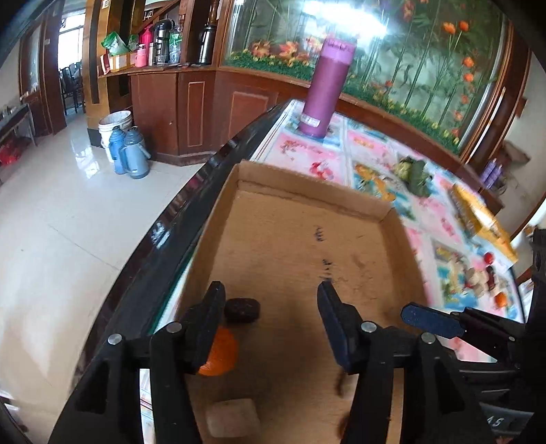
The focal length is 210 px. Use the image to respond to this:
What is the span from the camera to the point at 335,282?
0.189 metres

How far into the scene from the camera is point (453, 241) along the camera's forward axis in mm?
298

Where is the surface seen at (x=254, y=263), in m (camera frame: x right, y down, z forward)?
(-0.016, 0.037, 0.187)

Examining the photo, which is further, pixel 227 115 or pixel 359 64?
pixel 227 115

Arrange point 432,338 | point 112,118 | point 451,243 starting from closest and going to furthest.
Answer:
point 432,338 < point 451,243 < point 112,118

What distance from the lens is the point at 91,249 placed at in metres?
0.865

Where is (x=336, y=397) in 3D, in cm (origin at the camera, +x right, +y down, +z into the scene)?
(5.0, 13.5, 11.6)

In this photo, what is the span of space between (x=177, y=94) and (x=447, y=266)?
1468mm

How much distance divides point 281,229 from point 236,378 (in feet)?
0.488

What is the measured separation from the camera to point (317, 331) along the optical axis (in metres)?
0.154

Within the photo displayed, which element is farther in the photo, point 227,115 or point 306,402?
point 227,115

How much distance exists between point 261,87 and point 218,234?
4.020 feet

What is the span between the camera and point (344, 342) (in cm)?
7.0

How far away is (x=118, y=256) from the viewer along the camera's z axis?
34.96 inches

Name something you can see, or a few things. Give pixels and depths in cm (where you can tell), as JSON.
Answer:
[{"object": "pale block", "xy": [231, 418]}, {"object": "orange fruit", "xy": [219, 353], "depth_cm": 10.5}, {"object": "cloth", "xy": [307, 153], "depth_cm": 36.0}]

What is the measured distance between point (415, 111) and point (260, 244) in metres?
1.473

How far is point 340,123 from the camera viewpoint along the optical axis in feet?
1.635

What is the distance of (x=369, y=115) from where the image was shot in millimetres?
1061
